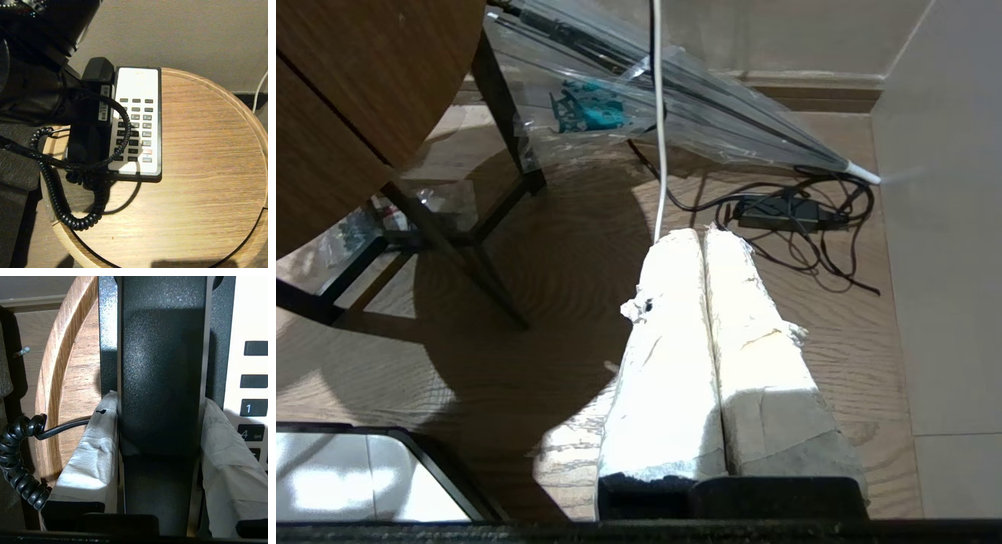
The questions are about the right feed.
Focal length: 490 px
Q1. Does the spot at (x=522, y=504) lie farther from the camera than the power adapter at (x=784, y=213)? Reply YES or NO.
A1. NO.

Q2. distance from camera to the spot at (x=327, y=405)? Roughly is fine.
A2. 52 centimetres.

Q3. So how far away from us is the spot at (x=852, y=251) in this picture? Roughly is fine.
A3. 55 centimetres.

